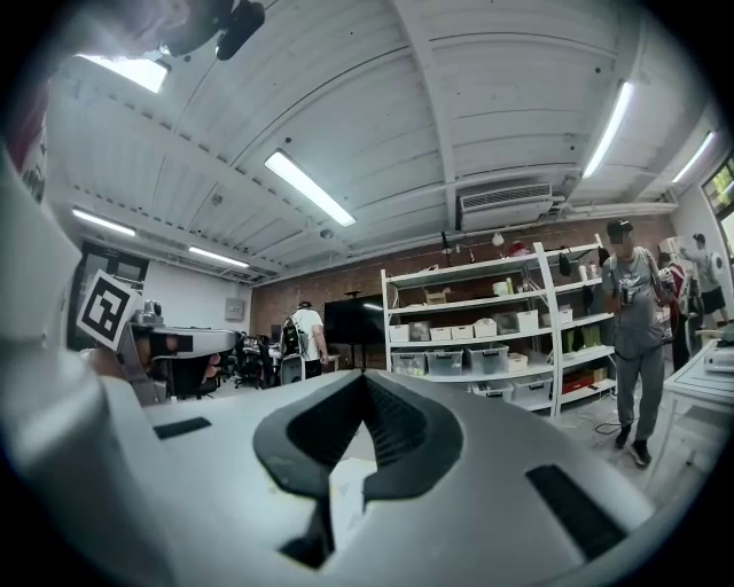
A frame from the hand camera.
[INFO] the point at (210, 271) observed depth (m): 3.63
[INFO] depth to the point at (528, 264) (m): 1.77
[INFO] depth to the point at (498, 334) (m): 1.59
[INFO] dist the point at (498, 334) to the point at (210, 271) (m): 6.00
